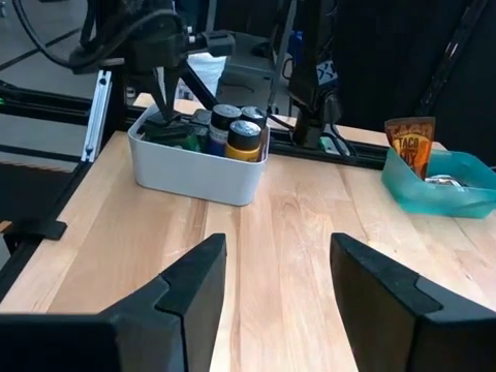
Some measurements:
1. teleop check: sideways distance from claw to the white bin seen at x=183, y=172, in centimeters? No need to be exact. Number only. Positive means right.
-10
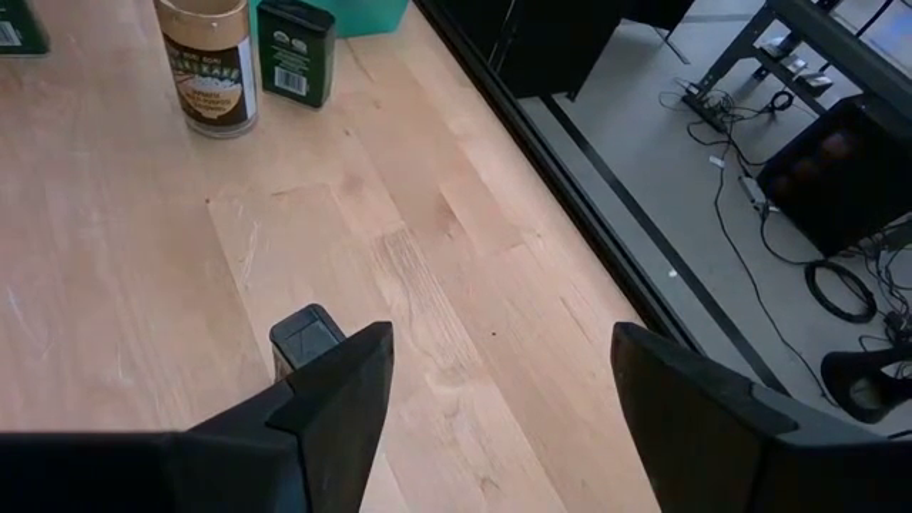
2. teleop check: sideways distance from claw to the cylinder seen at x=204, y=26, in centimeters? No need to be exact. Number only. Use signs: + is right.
-18
